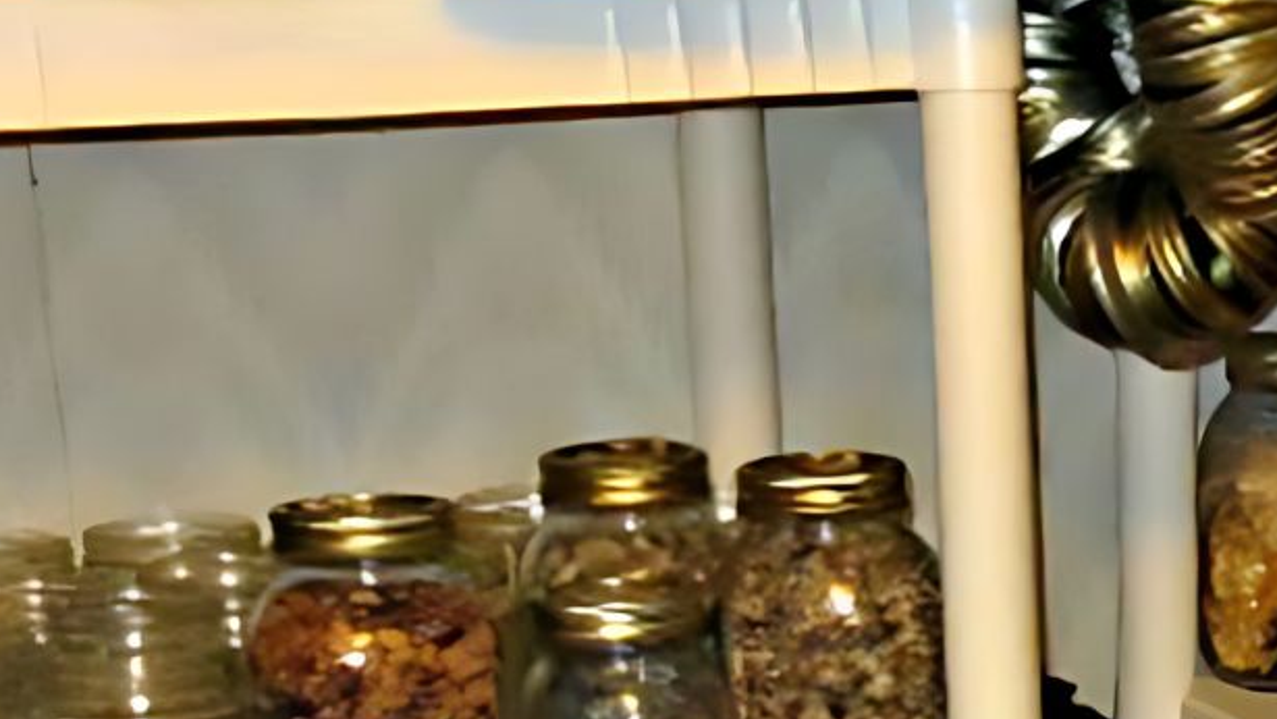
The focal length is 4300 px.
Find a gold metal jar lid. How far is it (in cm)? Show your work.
Position in the image: (362, 526)
Edges: (268, 528), (449, 524)
Apparent span = sqrt((449 - 268)^2 + (528 - 524)^2) = 181 px
Real span: about 6.9 cm
Distance = focal length * real span / apparent span = 4300 * 6.9 / 181 = 163.9 cm
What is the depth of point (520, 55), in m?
1.572
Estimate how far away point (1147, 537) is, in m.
1.974
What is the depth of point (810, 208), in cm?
197.5
